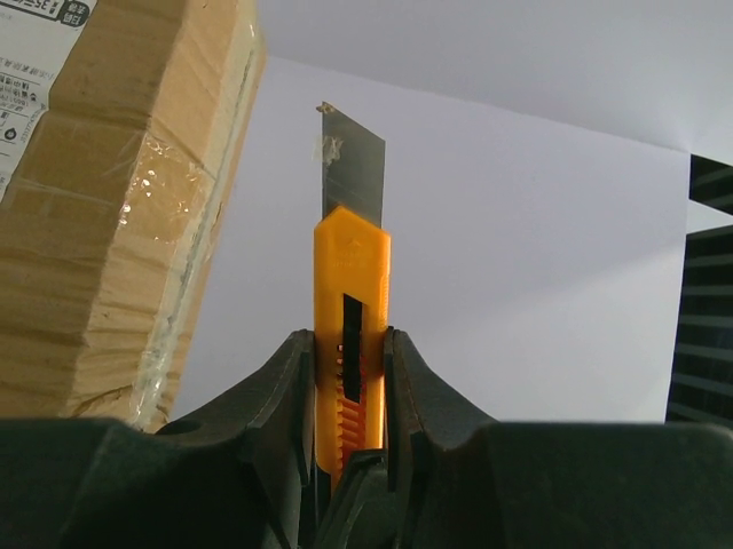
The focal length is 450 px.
distance from camera to the orange utility knife at pixel column 353, row 287:
13.3 cm
farther from viewpoint the spot at column 349, row 136 vs the spot at column 203, row 339:
the spot at column 203, row 339
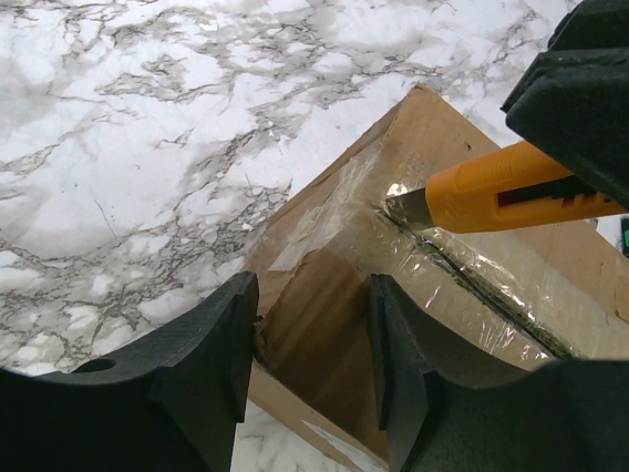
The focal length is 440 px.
distance from camera to the spot at column 586, row 265:
18.8 cm
farther from viewpoint the yellow utility knife at pixel column 494, row 185 vs the spot at column 526, row 109:
the yellow utility knife at pixel column 494, row 185
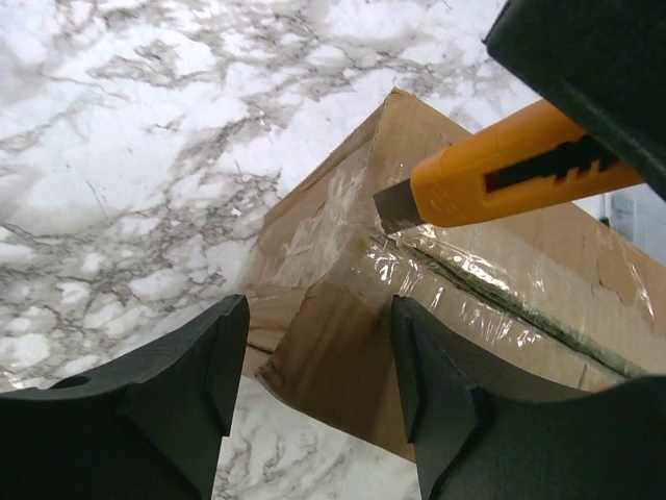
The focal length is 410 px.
distance from camera to the orange utility knife at pixel column 500, row 172:
9.6 cm
farther from viewpoint the spot at column 471, row 290 vs the spot at column 406, row 419:
the spot at column 471, row 290
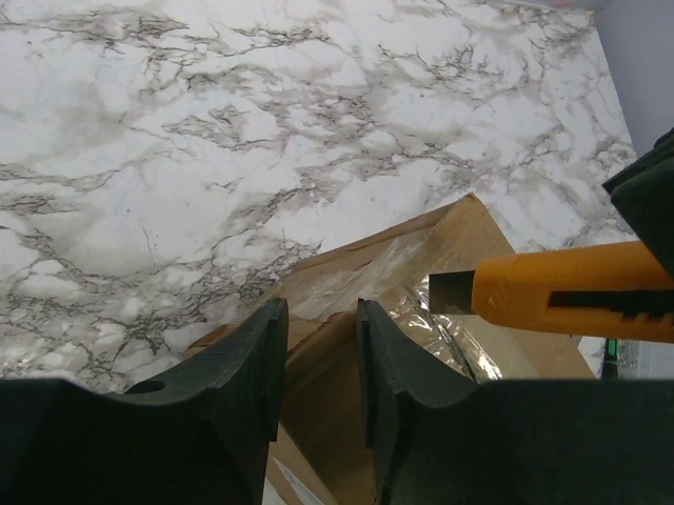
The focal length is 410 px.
distance from camera to the orange utility knife at pixel column 569, row 301:
10.2 cm
farther from viewpoint the spot at column 625, row 145 vs the spot at column 533, row 155:
the spot at column 625, row 145
